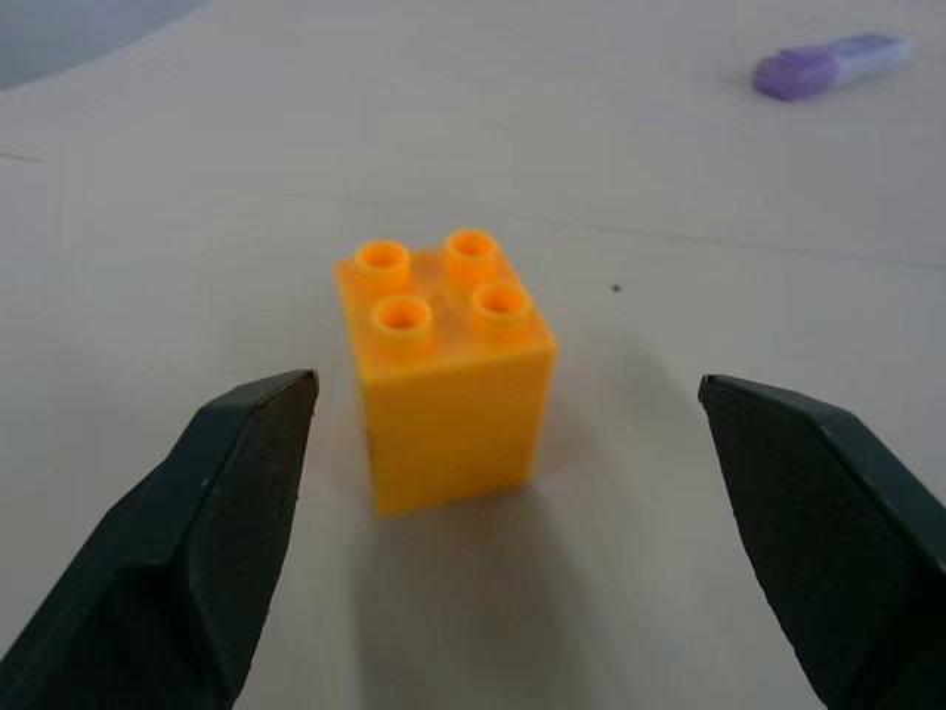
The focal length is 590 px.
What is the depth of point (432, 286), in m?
0.113
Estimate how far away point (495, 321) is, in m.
0.098
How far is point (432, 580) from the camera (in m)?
0.108
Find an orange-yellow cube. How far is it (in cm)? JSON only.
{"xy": [447, 363], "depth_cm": 9.7}
